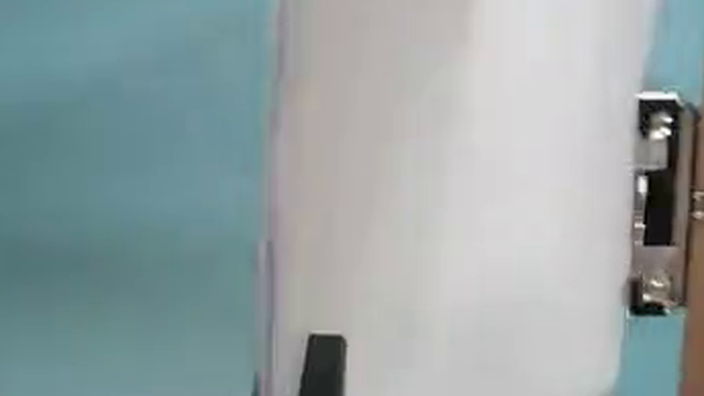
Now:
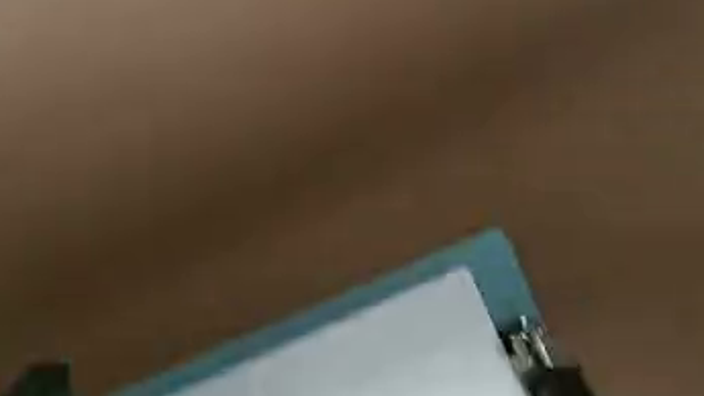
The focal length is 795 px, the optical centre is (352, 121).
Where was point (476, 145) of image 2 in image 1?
out of view
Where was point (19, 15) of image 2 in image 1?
out of view
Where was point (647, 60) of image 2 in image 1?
out of view
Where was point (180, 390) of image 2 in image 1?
out of view
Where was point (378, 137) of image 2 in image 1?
out of view
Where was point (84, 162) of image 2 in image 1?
out of view
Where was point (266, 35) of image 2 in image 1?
out of view
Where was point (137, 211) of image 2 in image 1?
out of view
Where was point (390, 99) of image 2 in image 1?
out of view
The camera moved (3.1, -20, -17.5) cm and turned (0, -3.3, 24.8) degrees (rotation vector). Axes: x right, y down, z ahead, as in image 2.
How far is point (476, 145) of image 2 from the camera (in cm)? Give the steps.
In image 1: out of view, so can't triangulate
Depth by eye ≈ 48.7 cm
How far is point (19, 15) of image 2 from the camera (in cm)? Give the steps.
In image 1: out of view, so can't triangulate
Depth by eye ≈ 46.7 cm
